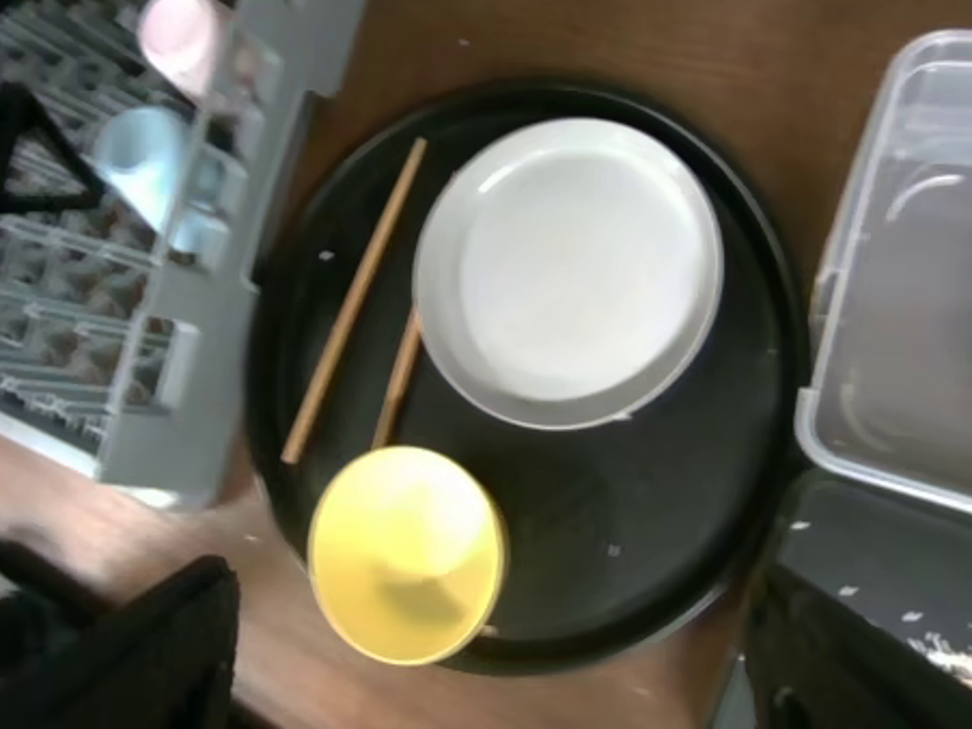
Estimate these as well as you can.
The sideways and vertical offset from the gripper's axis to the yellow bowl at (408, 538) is 50 millimetres to the left and 226 millimetres down.
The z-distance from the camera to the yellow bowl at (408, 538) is 441 millimetres.
